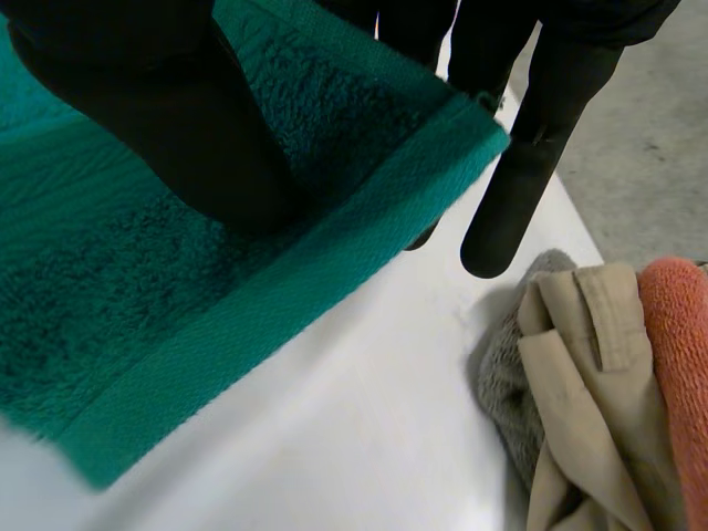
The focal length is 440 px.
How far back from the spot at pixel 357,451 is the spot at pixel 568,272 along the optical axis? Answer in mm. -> 35
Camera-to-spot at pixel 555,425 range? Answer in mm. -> 224
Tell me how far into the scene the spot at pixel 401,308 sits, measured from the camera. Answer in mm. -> 259
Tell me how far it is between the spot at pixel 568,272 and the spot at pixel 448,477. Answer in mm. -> 130
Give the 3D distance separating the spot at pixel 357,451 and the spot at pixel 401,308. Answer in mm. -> 87
